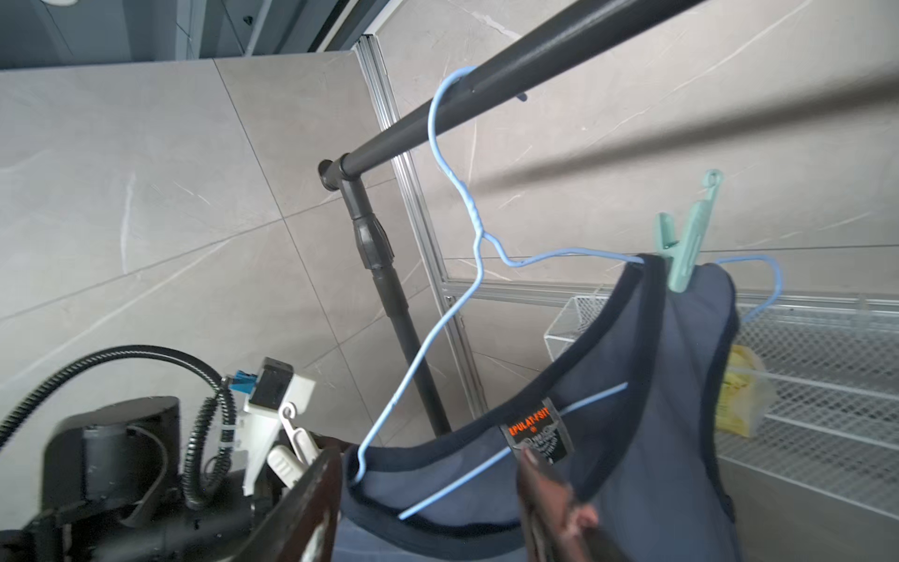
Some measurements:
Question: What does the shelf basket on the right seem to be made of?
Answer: It seems to be made of white metal mesh or wire.

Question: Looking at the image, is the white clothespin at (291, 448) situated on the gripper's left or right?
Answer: left

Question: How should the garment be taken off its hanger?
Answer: Squeeze the clip on its strap to release it first, then gently slide the fabric off the hanger without stretching it.

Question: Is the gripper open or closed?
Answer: It's open.

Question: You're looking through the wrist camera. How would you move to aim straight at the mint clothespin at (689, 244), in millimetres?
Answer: 172 millimeters to the right and 14 millimeters up

